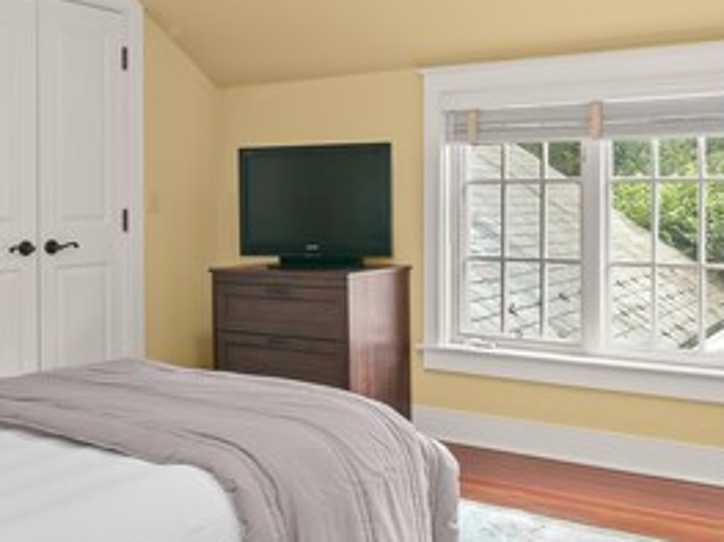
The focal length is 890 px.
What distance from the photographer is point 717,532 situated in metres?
3.09

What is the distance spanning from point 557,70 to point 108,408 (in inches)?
97.5

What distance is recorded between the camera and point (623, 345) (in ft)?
13.2

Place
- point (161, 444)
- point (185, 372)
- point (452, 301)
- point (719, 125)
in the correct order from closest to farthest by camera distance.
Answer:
1. point (161, 444)
2. point (185, 372)
3. point (719, 125)
4. point (452, 301)

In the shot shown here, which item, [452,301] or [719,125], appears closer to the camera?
[719,125]

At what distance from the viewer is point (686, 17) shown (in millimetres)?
3514

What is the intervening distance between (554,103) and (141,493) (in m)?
2.76

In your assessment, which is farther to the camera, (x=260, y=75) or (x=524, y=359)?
(x=260, y=75)

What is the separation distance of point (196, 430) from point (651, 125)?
244cm

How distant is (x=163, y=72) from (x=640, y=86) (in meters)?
2.58

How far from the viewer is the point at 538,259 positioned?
4263mm

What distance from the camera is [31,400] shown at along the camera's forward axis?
2.66 meters

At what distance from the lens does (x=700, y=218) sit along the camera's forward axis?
149 inches

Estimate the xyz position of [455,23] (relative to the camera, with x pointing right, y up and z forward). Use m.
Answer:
(0.44, 1.14, 4.04)

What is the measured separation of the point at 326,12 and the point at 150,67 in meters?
1.11

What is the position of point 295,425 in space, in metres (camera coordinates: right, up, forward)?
(-0.16, -0.39, 2.34)

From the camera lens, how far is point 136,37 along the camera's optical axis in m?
4.74

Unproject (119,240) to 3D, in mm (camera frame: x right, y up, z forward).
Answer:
(-1228, 164, 4707)

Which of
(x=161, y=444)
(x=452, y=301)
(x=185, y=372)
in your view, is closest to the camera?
(x=161, y=444)

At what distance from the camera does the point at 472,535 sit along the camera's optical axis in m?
3.11

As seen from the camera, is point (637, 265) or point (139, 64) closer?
point (637, 265)

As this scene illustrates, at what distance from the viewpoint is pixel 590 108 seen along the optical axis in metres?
3.90

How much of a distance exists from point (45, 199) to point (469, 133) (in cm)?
203
